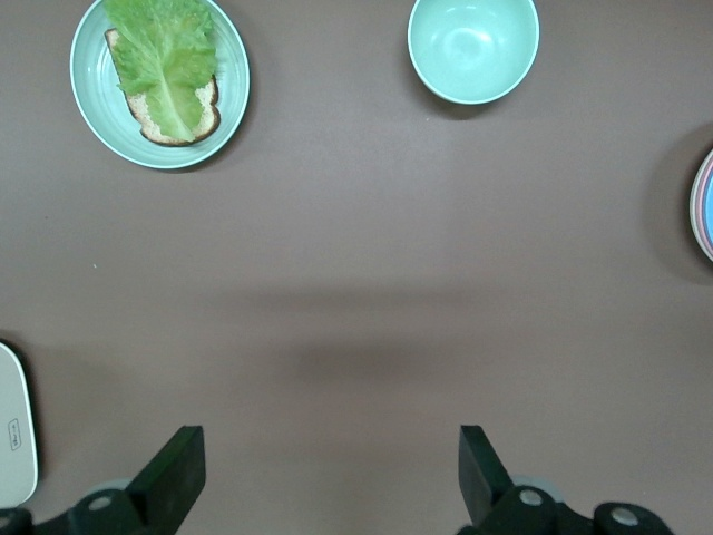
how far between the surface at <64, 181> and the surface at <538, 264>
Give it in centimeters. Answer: 59.2 centimeters.
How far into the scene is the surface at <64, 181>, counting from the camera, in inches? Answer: 20.7 inches.
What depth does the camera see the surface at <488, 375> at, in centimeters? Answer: 55.2 centimeters.
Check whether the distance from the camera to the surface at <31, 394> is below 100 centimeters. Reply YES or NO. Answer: YES.
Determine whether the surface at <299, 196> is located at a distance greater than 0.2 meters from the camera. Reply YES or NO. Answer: YES.
